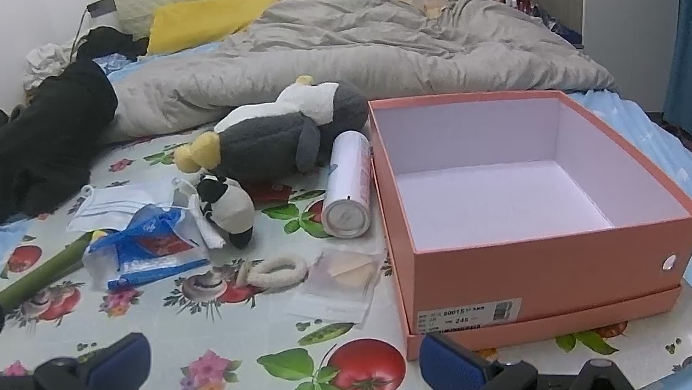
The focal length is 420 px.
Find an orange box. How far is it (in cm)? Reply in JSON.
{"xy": [529, 224], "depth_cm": 46.9}
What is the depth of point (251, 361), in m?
0.388
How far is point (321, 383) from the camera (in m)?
0.355
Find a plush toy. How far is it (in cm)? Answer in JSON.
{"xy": [267, 141], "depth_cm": 56.6}
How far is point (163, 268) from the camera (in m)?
0.515
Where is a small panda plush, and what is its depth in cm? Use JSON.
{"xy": [226, 206], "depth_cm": 49.9}
